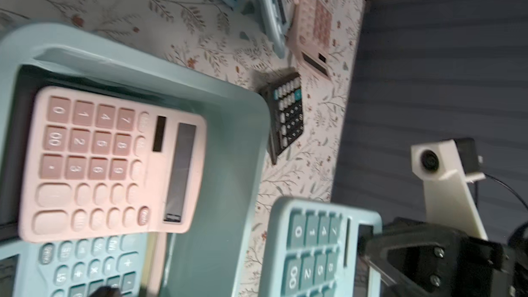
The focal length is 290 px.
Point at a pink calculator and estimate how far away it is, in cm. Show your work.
Pixel: (115, 154)
Opposite edges: (105, 235), (122, 99)
Span in pixels = √((122 - 105)² + (235 - 99)²) = 137 px
Real span ≈ 11.7 cm
Distance from the camera = focal length × real span / span in pixels = 290 × 11.7 / 137 = 24.8 cm
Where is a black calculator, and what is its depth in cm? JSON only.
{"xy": [283, 93], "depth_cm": 49.5}
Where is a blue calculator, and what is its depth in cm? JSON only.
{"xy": [272, 3], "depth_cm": 35.8}
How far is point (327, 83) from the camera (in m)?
0.64
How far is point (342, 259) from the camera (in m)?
0.19
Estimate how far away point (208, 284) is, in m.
0.30
